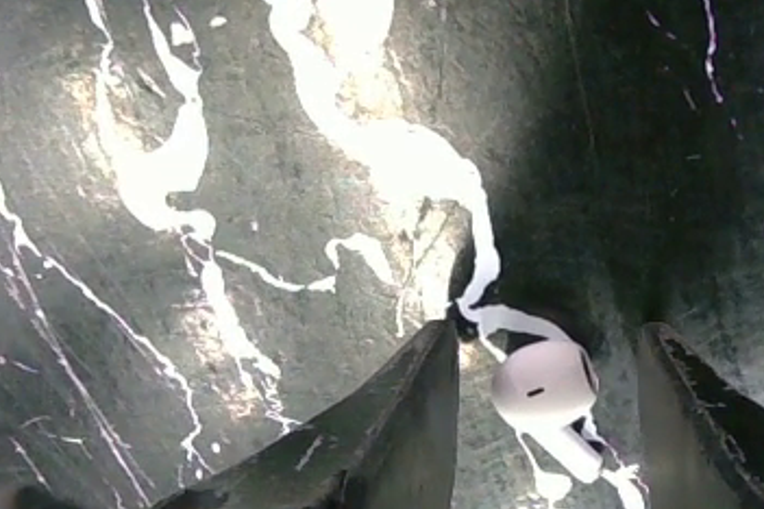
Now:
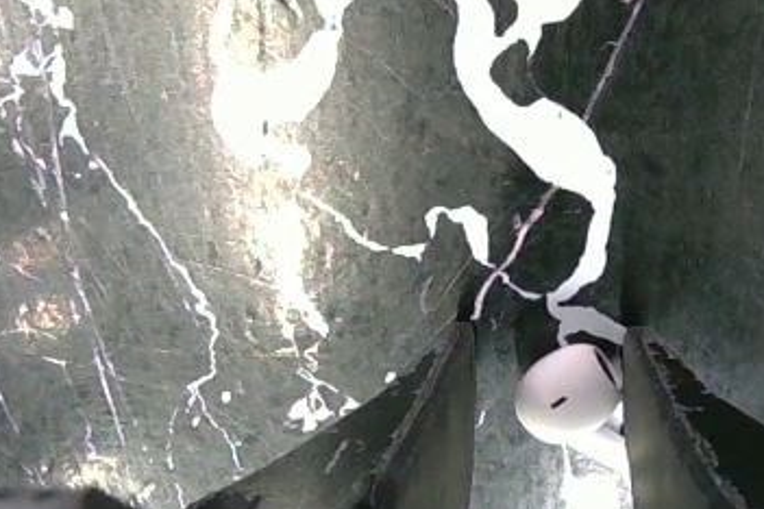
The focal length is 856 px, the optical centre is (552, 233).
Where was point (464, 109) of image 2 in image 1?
[325, 145]
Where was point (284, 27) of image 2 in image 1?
[154, 109]
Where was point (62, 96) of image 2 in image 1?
[6, 212]
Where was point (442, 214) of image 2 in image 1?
[339, 245]
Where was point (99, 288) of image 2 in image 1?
[85, 370]
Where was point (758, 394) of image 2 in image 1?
hidden
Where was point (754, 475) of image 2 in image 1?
on the gripper
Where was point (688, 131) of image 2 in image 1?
[532, 117]
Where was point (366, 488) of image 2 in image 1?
on the gripper
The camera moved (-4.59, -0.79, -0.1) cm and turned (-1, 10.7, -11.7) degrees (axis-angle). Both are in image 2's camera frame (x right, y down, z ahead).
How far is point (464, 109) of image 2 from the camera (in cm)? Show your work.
Match in image 1: (325, 145)
Lens distortion: small
Corrected for the turn = (325, 145) rotated by (1, -10.7, 11.7) degrees = (170, 59)
Disparity in x = 170 - 464 = -294 px
Pixels from centre = 170 - 552 = -382 px
Depth = (focal length * move right - pixels from centre * move ahead) / disparity = (856 * (-4.59) - (-382) * (-0.1)) / (-294) = (-3929.04 - 38.2) / (-294) = -3967.24 / (-294) = 13.5 cm
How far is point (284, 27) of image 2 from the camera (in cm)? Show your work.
Match in image 1: (154, 109)
Lens distortion: small
Corrected for the turn = (154, 109) rotated by (1, -10.7, 11.7) degrees = (-21, -26)
Disparity in x = -21 - 284 = -305 px
Pixels from centre = -21 - 552 = -573 px
Depth = (focal length * move right - pixels from centre * move ahead) / disparity = (856 * (-4.59) - (-573) * (-0.1)) / (-305) = (-3929.04 - 57.3) / (-305) = -3986.34 / (-305) = 13.1 cm
